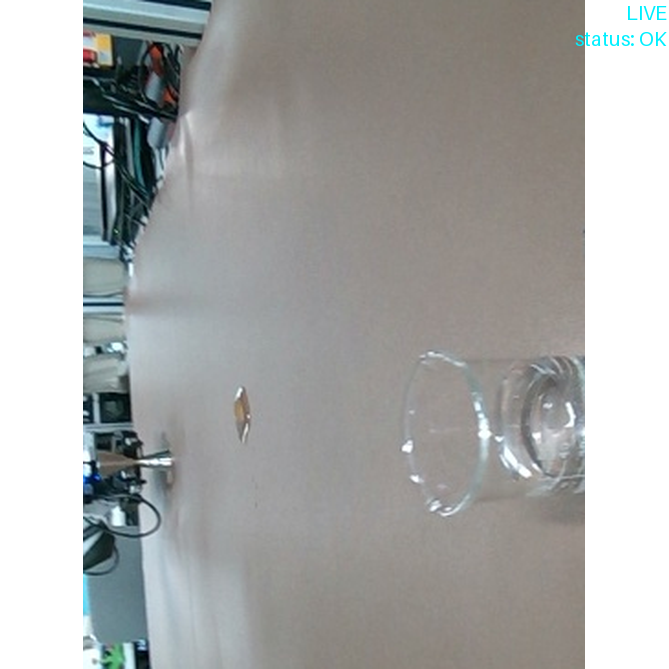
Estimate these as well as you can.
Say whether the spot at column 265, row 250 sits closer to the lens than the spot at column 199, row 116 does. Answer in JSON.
{"answer": true}
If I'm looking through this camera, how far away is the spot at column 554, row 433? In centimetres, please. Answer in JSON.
{"answer_cm": 20.9}
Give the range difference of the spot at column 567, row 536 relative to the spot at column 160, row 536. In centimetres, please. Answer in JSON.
{"answer_cm": -110.4}
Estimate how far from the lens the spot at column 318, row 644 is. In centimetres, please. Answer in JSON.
{"answer_cm": 49.5}
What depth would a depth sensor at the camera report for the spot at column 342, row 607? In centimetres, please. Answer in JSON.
{"answer_cm": 45.1}
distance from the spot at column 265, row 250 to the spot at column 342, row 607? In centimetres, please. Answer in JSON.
{"answer_cm": 30.1}
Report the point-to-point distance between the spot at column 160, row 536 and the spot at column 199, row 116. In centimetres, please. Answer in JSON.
{"answer_cm": 83.5}
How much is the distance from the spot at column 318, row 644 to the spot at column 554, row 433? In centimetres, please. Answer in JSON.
{"answer_cm": 35.6}
